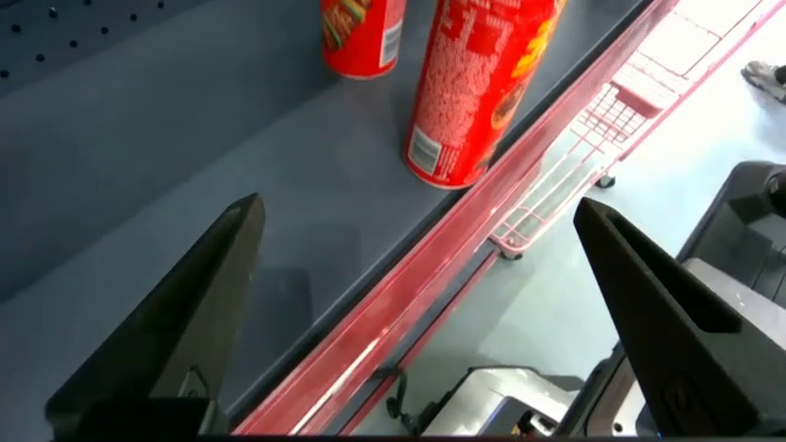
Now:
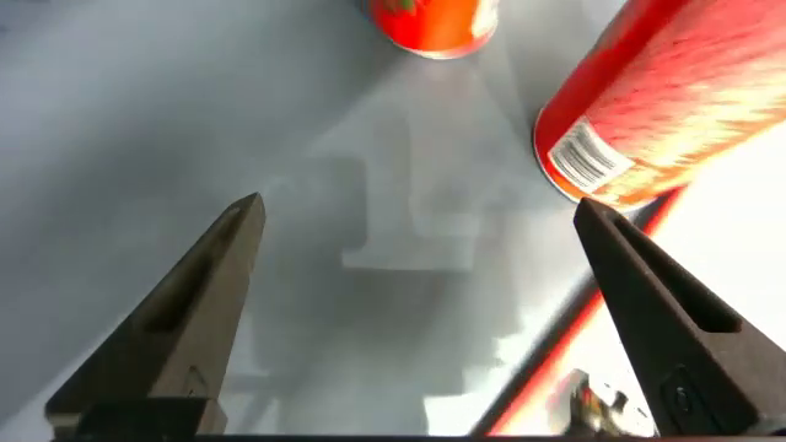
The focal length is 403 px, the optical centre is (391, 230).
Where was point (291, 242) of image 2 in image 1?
[261, 170]
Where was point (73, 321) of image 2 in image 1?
[109, 209]
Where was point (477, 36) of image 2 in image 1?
[380, 65]
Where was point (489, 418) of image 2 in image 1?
[382, 269]
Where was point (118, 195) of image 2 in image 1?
[147, 140]
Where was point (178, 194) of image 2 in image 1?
[188, 141]
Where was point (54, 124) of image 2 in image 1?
[106, 99]
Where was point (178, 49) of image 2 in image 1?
[194, 62]
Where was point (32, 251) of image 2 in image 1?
[85, 168]
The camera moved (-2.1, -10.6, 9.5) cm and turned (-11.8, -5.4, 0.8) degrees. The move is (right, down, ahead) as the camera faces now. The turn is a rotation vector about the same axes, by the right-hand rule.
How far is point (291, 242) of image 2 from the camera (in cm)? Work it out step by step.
In image 1: (261, 170)
Lens distortion: small
Without the rotation = (261, 170) rotated by (11.8, 5.4, -0.8) degrees = (295, 86)
Shift in y = 86 − 242 = -156 px
Pixels from centre = 86 − 230 = -144 px
Depth = (focal length × move down − pixels from centre × move ahead) / shift = (403 × (-10.6) − (-144) × 9.5) / (-156) = (-4271.8 − (-1368)) / (-156) = -2903.8 / (-156) = 18.6 cm
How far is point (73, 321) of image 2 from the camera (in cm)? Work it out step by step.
In image 1: (109, 209)
Lens distortion: small
Without the rotation = (109, 209) rotated by (11.8, 5.4, -0.8) degrees = (154, 131)
Shift in y = 131 − 321 = -190 px
Pixels from centre = 131 − 230 = -99 px
Depth = (focal length × move down − pixels from centre × move ahead) / shift = (403 × (-10.6) − (-99) × 9.5) / (-190) = (-4271.8 − (-940.5)) / (-190) = -3331.3 / (-190) = 17.5 cm
